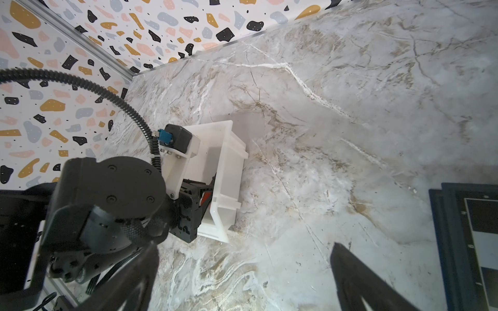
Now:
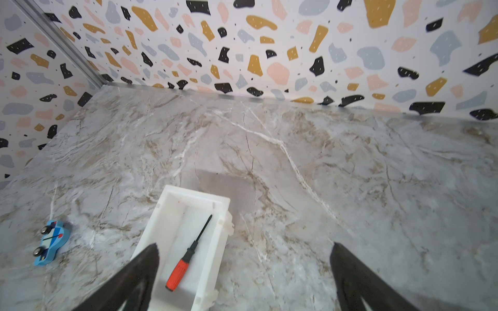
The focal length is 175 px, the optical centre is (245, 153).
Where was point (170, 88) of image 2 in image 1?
[181, 58]
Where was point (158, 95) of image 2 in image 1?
[172, 67]
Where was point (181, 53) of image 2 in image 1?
[177, 14]
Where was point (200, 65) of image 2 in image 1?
[197, 20]
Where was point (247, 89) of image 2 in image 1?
[247, 26]
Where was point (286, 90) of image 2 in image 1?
[286, 8]
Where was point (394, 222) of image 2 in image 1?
[424, 100]
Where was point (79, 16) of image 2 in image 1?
[95, 18]
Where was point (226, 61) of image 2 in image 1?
[218, 3]
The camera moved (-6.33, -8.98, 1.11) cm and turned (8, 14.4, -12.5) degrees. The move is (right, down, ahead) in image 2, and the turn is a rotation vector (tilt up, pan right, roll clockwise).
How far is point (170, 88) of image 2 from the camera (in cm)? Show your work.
In image 1: (181, 58)
Lens distortion: small, but non-square pixels can throw off triangulation
Depth ~ 60.5 cm
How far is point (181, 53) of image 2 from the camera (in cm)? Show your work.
In image 1: (177, 14)
Lens distortion: small, but non-square pixels can throw off triangulation
Depth ~ 48.0 cm
